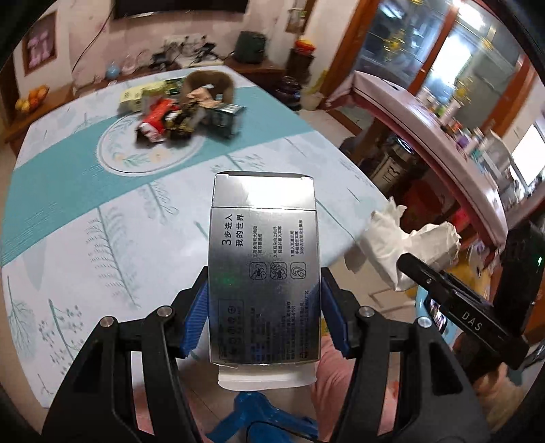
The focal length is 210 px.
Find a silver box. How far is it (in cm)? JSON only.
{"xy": [264, 263], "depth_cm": 10.9}
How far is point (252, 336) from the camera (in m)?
0.098
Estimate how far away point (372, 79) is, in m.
0.868
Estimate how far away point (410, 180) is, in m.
1.355
